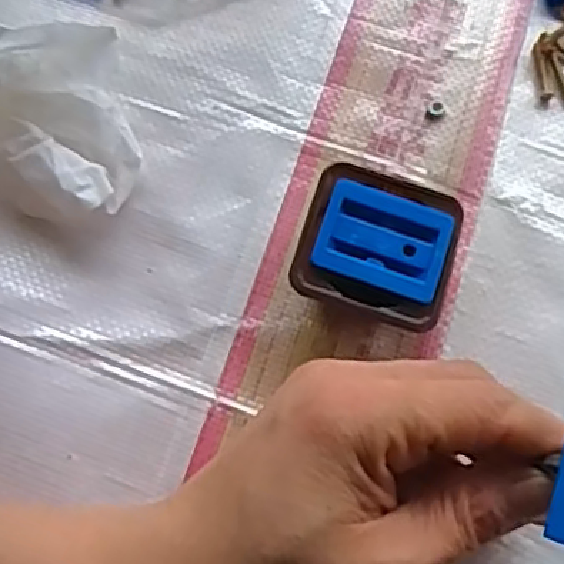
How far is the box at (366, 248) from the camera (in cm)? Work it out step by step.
Edge pixels: (303, 222), (452, 271)
Real span ≈ 5.8 cm
Span in the image = √((452 - 303)² + (271 - 222)²) = 157 px
Focal length ≈ 840 px
Distance from the camera = focal length · real span / span in the image = 840 · 5.8 / 157 = 31.0 cm
